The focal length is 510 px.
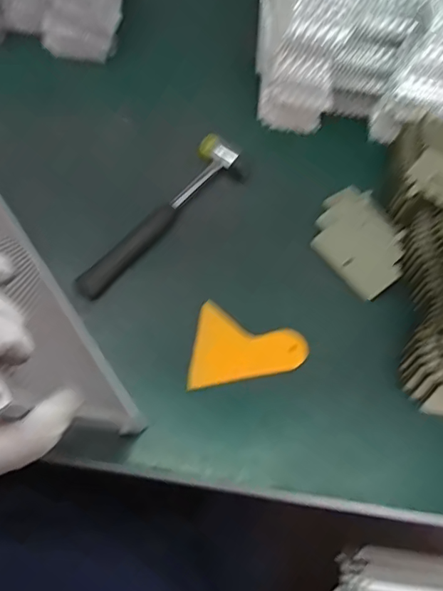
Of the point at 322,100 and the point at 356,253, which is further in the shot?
the point at 322,100

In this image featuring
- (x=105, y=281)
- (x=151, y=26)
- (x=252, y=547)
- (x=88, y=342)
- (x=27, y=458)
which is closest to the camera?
(x=27, y=458)

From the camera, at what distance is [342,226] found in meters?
0.54

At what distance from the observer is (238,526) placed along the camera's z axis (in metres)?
0.55

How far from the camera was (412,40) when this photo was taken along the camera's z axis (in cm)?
56.8

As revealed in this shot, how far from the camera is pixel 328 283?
1.929 feet

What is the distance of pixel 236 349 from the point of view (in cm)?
46.7

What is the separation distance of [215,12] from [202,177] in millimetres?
587

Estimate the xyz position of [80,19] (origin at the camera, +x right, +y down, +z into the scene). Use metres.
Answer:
(-0.163, -0.317, 0.583)

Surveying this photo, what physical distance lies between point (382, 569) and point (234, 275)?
1.131 feet

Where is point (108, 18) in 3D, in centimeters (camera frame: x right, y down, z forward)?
(-13.5, -32.9, 60.5)

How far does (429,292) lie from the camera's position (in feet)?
1.59

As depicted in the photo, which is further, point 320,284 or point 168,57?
point 168,57

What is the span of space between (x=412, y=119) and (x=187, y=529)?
1.716ft

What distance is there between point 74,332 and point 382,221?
332mm

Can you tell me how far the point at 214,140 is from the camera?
0.58 metres

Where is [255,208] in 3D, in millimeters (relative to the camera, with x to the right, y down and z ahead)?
(37, -98, 582)

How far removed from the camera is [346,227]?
0.54 metres

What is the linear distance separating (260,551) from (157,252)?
0.34 m

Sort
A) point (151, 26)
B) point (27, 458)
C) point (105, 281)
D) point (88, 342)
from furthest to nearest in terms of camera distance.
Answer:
point (151, 26) > point (105, 281) > point (88, 342) > point (27, 458)

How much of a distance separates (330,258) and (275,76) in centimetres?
21.2

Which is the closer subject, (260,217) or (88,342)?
(88,342)

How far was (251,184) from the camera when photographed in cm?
57.8
